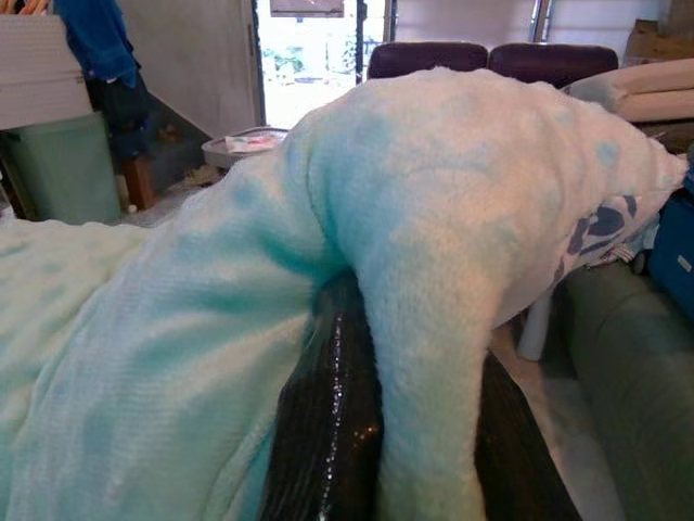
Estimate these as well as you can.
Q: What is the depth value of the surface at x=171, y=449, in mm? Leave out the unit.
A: 79
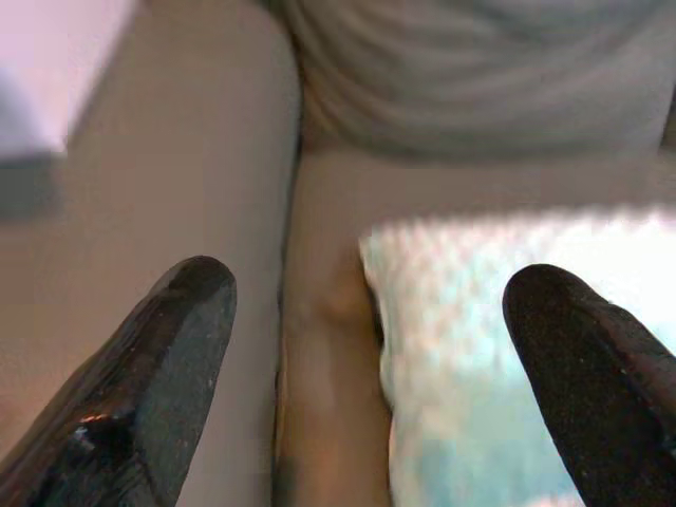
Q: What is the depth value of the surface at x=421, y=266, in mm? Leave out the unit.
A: 324
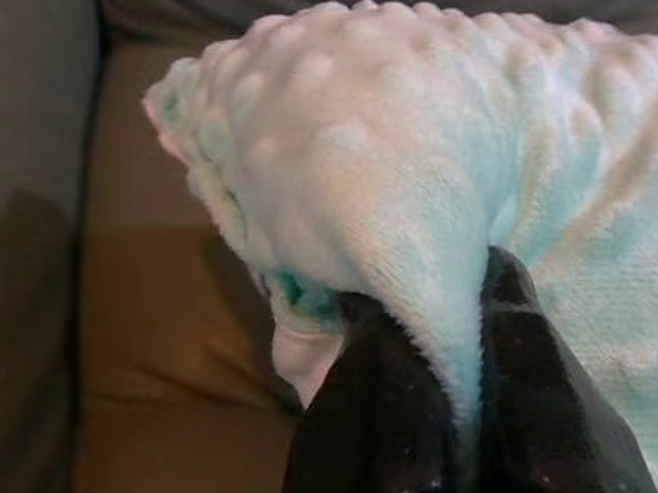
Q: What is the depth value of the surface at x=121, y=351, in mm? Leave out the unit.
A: 317
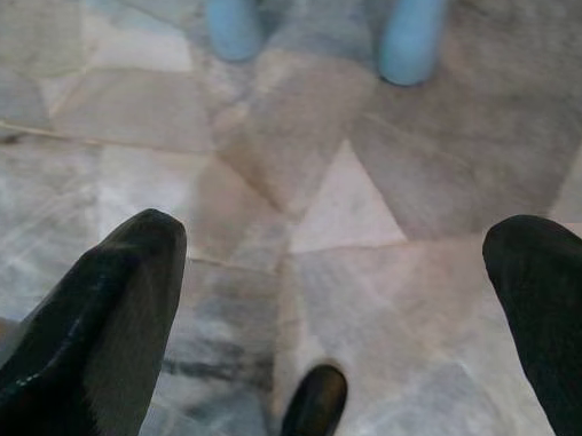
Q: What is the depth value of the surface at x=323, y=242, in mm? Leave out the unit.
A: 674
